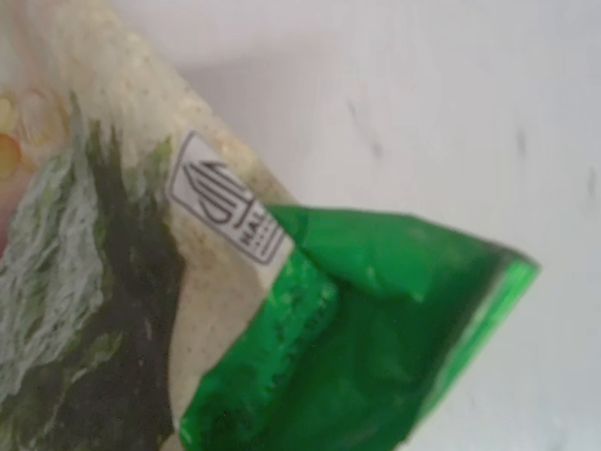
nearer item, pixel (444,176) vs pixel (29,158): pixel (29,158)
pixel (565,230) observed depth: 127mm
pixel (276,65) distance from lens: 107mm
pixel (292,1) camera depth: 107mm
